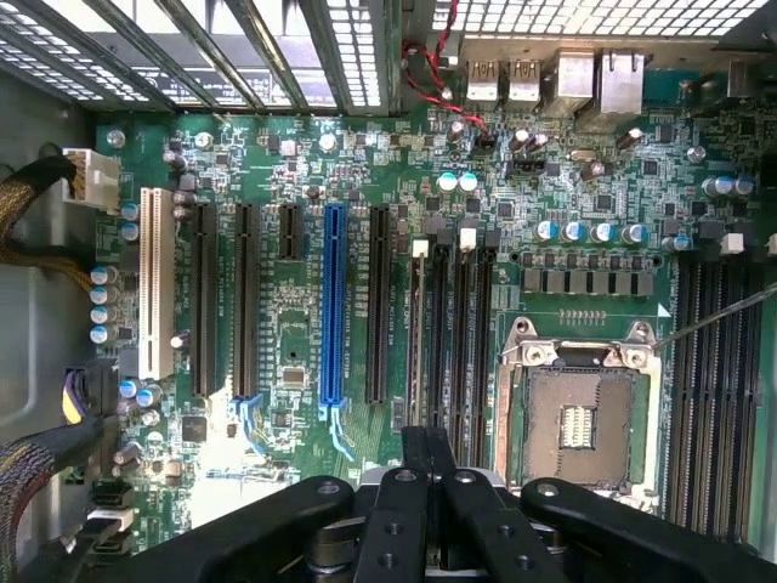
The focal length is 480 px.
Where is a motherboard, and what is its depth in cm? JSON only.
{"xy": [324, 284], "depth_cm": 21.9}
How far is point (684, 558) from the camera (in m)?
0.078
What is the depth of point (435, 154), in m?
0.222
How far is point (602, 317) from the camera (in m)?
0.223
